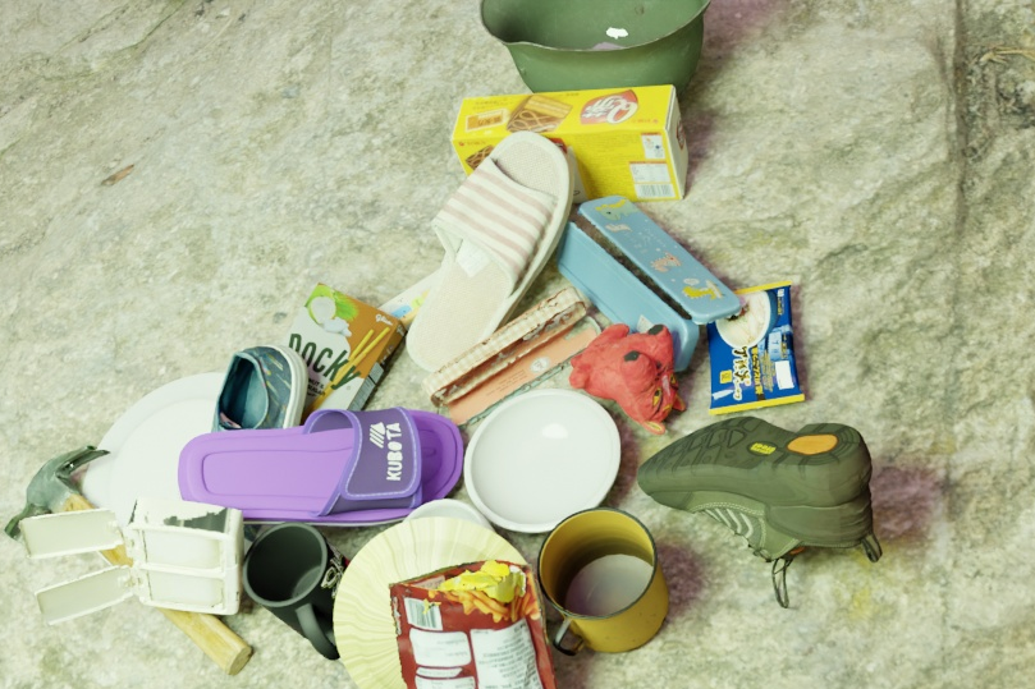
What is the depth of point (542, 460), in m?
1.079
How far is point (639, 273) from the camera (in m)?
1.127
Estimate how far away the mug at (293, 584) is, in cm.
106.8
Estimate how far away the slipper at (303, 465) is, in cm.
106.8
